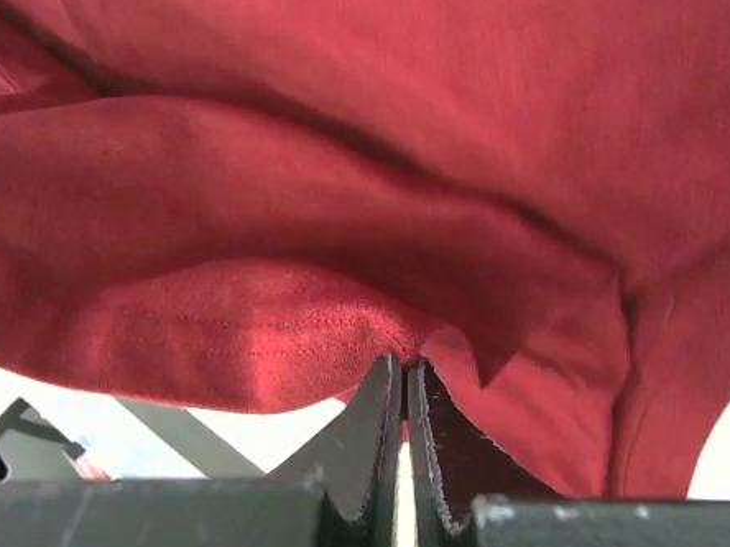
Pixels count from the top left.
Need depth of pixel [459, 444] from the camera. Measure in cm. about 9.1 cm
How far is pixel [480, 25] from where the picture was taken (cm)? about 14.1 cm
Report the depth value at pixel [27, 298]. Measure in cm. about 19.0 cm
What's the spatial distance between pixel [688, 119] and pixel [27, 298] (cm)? about 17.7 cm
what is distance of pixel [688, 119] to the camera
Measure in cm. about 12.3 cm
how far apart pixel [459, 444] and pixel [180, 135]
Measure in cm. about 13.2 cm
